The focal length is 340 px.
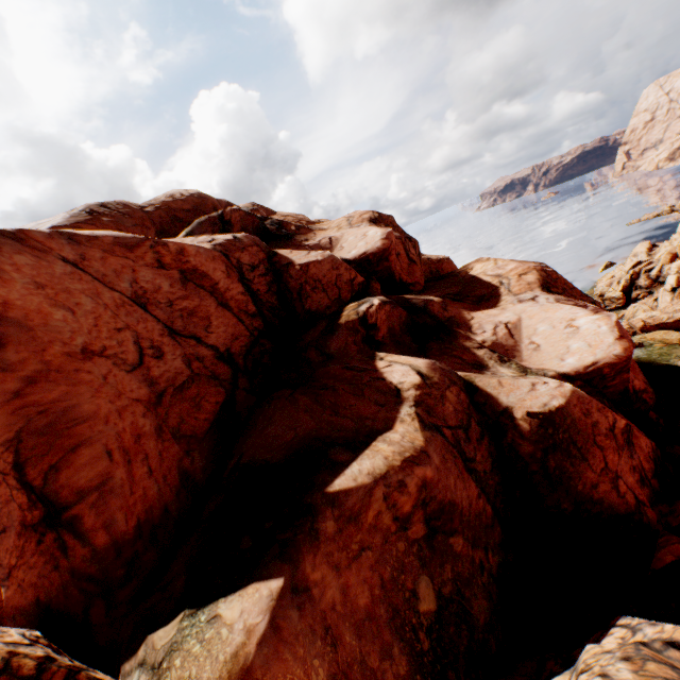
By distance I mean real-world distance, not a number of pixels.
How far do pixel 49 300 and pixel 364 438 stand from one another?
11.5 m

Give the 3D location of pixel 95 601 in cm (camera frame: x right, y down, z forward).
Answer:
(-613, 655, 851)

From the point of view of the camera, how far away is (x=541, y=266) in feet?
84.7

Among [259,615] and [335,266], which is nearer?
[259,615]

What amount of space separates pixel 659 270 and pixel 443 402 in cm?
4407

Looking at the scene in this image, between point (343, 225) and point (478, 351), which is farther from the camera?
point (343, 225)

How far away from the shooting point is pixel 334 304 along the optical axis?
22047 millimetres

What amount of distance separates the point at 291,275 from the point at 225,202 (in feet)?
62.1

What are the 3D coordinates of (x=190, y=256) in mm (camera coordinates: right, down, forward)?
(-7828, -4373, 17828)

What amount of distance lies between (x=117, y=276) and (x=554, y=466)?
20.1m

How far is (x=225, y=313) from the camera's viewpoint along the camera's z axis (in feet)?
62.3

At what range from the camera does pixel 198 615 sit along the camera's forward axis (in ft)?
21.1

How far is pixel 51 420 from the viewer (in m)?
9.45

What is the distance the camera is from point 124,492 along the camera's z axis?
31.1 ft

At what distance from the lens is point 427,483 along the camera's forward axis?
32.2 feet

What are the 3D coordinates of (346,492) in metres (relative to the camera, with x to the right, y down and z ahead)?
(0.18, 3.91, 8.73)

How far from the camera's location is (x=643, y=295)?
4141 centimetres

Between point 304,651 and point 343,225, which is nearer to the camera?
point 304,651

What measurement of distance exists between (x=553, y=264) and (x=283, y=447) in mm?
78871

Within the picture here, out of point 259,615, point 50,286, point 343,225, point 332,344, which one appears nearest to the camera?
point 259,615

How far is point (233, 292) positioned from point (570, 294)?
72.0 ft

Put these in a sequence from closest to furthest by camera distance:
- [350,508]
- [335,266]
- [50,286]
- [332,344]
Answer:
[350,508] < [50,286] < [332,344] < [335,266]

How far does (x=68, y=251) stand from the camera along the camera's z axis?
44.9 feet
